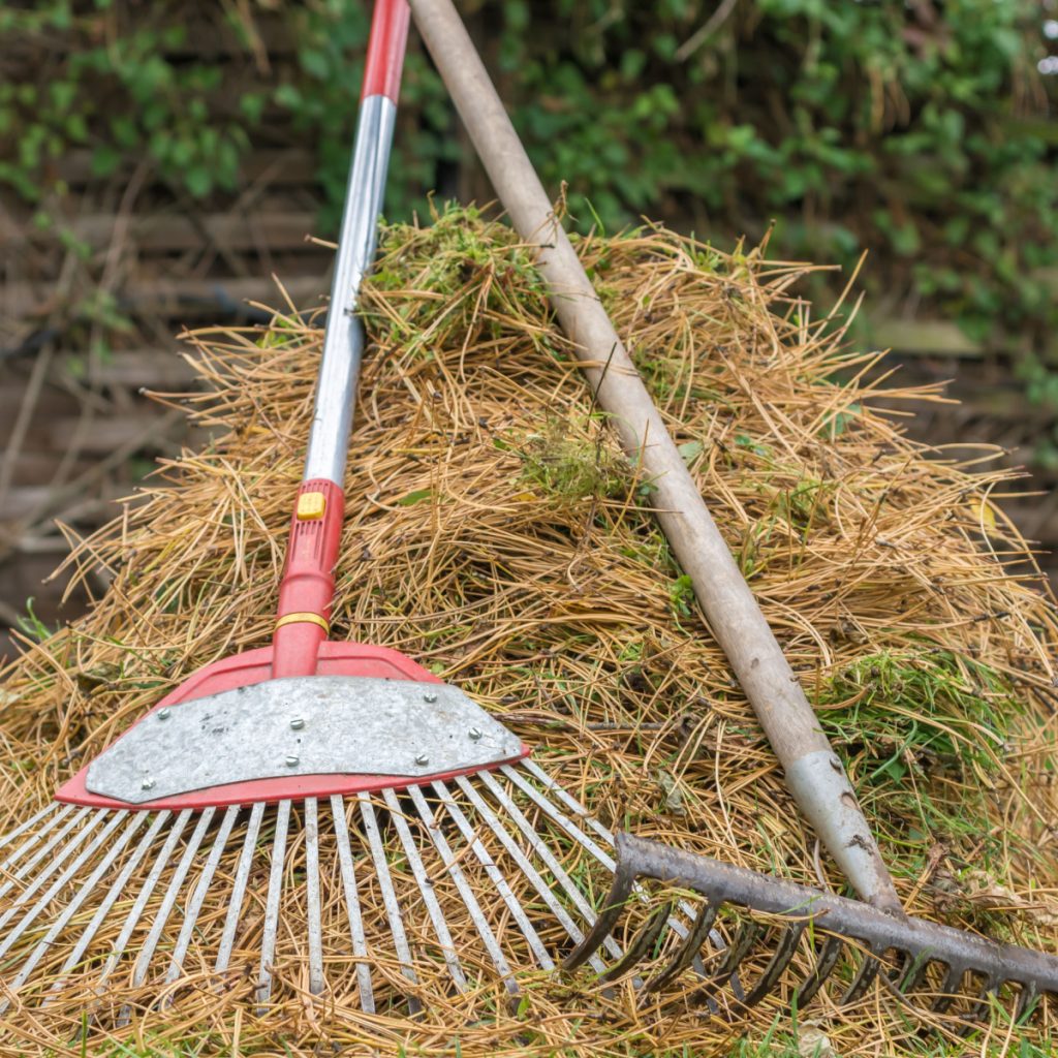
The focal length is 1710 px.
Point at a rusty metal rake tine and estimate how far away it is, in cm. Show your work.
Location: (603, 920)
Opposite edges: (572, 969), (632, 872)
Size in pixels = sqrt((632 - 572)^2 + (969 - 872)^2) = 114 px
Real size: about 5.9 cm
Depth = focal length * real size / size in pixels = 1710 * 5.9 / 114 = 88.5 cm
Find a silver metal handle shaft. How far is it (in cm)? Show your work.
Location: (348, 292)
Opposite edges: (322, 476), (380, 95)
Size in pixels = sqrt((380 - 322)^2 + (476 - 95)^2) = 385 px
Real size: about 26.7 cm
Depth = focal length * real size / size in pixels = 1710 * 26.7 / 385 = 118.6 cm
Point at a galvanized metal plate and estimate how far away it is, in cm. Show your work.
Location: (303, 737)
Opposite edges: (90, 765), (516, 737)
Size in pixels = sqrt((516 - 90)^2 + (765 - 737)^2) = 427 px
Real size: about 24.5 cm
Depth = focal length * real size / size in pixels = 1710 * 24.5 / 427 = 98.1 cm
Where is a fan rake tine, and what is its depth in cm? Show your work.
Location: (166, 910)
Opposite edges: (120, 1026), (209, 808)
Size in pixels = sqrt((209 - 120)^2 + (1026 - 808)^2) = 235 px
Real size: about 12.9 cm
Depth = focal length * real size / size in pixels = 1710 * 12.9 / 235 = 93.9 cm
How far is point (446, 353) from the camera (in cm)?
115.9
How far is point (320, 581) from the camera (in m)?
1.058
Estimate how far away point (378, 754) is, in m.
0.973
